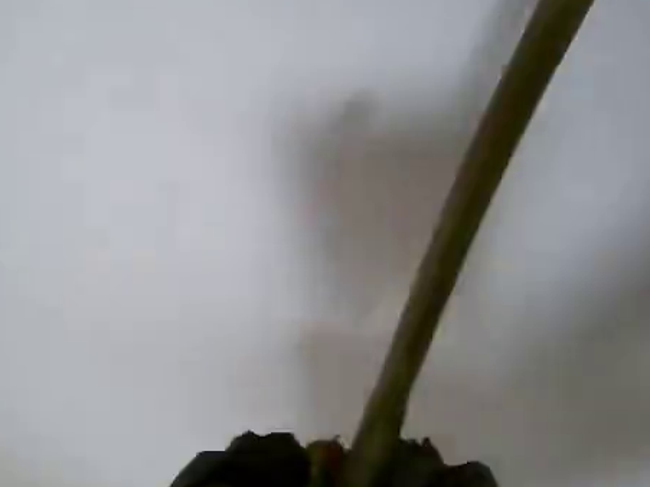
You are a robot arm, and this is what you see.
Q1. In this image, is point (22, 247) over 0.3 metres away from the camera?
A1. No

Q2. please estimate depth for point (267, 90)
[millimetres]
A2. I'd estimate 139 millimetres.

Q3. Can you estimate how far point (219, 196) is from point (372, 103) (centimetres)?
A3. Best guess: 6 centimetres.

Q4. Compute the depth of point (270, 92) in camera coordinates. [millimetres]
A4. Roughly 140 millimetres.

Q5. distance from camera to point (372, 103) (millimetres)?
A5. About 139 millimetres from the camera.

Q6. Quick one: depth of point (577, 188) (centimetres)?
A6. That's 15 centimetres.

